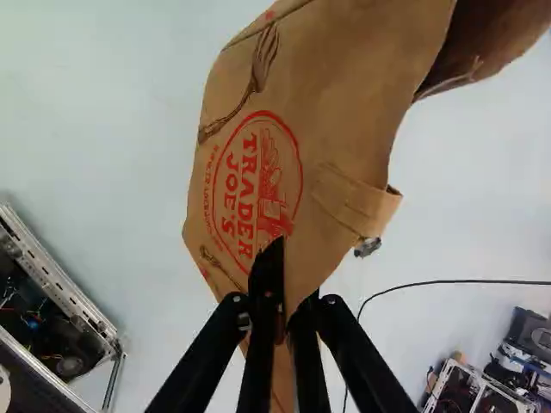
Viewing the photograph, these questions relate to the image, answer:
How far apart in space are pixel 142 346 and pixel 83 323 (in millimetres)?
230

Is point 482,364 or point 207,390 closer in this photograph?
point 207,390

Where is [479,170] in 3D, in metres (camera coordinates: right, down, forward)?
(1.660, -0.380, 1.715)

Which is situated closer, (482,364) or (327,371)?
(327,371)

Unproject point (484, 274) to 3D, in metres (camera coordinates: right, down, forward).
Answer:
(1.992, 0.582, 1.998)

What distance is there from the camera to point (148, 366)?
71.0cm

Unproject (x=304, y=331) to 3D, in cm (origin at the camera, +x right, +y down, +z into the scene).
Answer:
(1.1, 6.1, 10.8)

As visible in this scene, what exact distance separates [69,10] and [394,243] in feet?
5.483

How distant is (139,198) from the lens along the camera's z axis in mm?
662

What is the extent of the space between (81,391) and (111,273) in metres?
0.388

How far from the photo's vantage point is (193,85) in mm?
700

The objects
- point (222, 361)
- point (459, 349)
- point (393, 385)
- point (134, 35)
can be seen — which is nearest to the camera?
point (393, 385)

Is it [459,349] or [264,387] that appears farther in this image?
[459,349]

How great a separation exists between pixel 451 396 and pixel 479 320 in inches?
36.55

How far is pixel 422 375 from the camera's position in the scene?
5.349ft

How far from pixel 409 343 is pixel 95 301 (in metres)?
1.852

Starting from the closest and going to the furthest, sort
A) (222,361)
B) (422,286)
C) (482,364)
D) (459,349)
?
(222,361), (422,286), (459,349), (482,364)

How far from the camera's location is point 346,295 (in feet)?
3.724

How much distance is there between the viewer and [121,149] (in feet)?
2.062

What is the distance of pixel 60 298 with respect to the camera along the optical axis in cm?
51.5

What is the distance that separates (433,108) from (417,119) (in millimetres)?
192

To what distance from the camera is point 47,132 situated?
545mm

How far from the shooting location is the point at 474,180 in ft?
5.550
